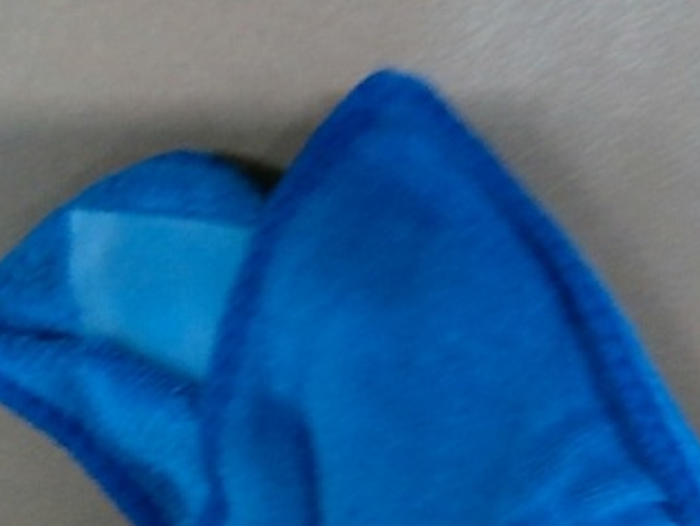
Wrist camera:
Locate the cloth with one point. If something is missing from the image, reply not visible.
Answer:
(402,427)
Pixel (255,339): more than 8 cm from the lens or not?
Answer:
yep
